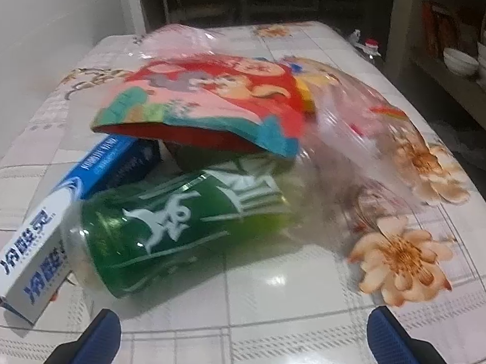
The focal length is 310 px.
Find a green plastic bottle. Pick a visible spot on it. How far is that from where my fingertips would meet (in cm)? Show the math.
Where the fingertips would meet: at (244, 307), depth ~ 13.1 cm
Green plastic bottle: at (132, 234), depth ~ 16.5 cm
Forward = object depth - fingertip depth = 16.5 - 13.1 = 3.4 cm
Right of the fingertips ~ -6.2 cm
Down from the fingertips ~ -3.0 cm
Distance = sqrt(forward**2 + right**2 + down**2) = sqrt(3.4**2 + (-6.2)**2 + (-3.0)**2) = 7.7 cm
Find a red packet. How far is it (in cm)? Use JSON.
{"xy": [202, 100], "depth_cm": 18.0}
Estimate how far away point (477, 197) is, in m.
0.250
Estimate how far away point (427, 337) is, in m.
0.174
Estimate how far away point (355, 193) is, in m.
0.261
